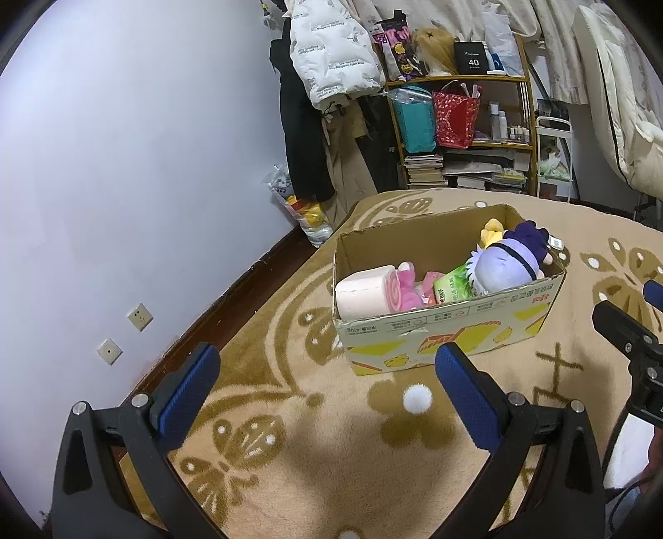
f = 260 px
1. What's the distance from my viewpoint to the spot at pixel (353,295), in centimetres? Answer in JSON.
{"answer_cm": 23.1}
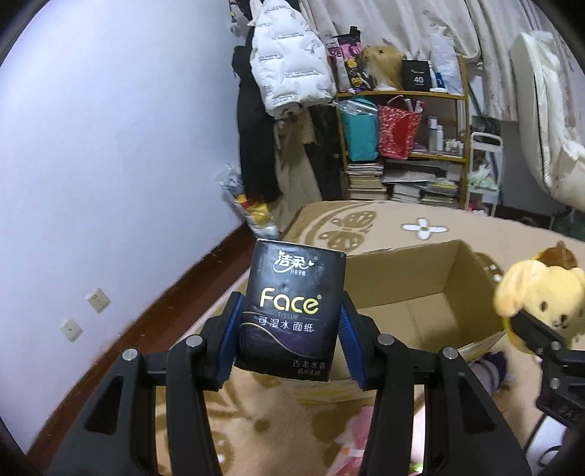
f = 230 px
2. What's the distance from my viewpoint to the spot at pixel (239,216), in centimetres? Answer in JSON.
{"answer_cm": 136.8}
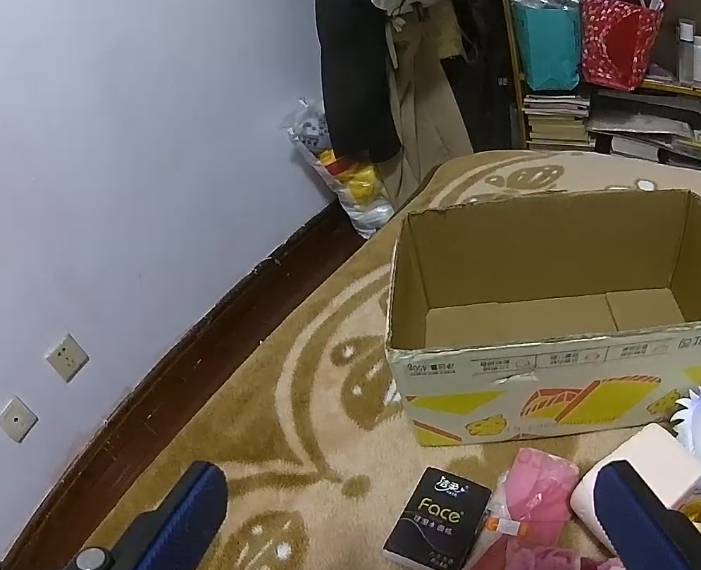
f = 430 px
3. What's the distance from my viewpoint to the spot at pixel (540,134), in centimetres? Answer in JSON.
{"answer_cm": 112.7}
